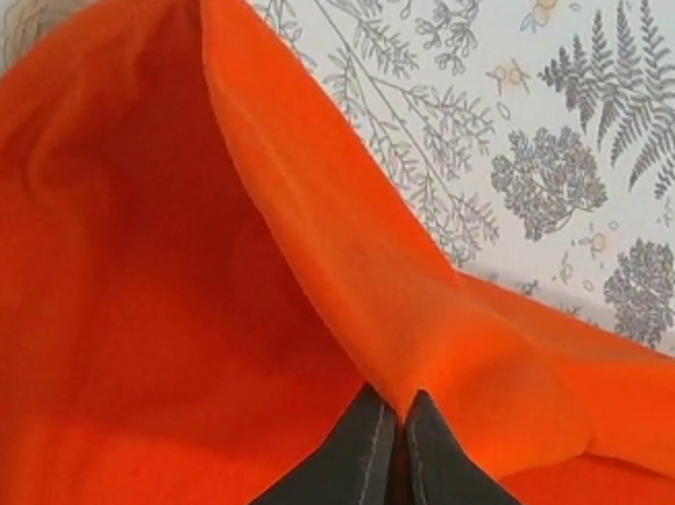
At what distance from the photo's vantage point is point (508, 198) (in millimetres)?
372

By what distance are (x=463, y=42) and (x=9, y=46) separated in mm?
184

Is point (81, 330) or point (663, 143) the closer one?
point (81, 330)

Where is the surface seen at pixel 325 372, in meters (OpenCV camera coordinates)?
(-0.004, 0.044, 0.298)

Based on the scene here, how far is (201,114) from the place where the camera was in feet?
0.911

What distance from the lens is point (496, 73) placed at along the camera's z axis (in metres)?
0.367

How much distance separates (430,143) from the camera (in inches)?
13.76

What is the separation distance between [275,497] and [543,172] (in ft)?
1.038

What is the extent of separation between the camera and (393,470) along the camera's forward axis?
10.4 centimetres

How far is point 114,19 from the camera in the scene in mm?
264

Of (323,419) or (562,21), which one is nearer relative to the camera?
(323,419)

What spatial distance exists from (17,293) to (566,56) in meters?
0.268

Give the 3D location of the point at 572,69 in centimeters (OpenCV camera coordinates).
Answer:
(11.4, -8.9, 39.0)

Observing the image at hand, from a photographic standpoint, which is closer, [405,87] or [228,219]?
[228,219]

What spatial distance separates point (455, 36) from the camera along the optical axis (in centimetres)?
35.5

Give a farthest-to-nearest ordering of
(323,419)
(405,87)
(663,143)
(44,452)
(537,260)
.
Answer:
(663,143) → (537,260) → (405,87) → (323,419) → (44,452)

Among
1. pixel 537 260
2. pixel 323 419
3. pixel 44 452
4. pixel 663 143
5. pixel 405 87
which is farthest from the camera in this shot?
pixel 663 143

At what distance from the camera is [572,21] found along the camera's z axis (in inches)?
15.34

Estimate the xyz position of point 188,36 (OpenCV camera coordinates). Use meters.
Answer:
(-0.047, -0.070, 0.271)

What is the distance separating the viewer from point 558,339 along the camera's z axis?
366mm

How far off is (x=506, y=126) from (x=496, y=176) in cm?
2.3

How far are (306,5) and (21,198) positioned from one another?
0.425 feet

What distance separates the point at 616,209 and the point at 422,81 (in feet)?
0.435
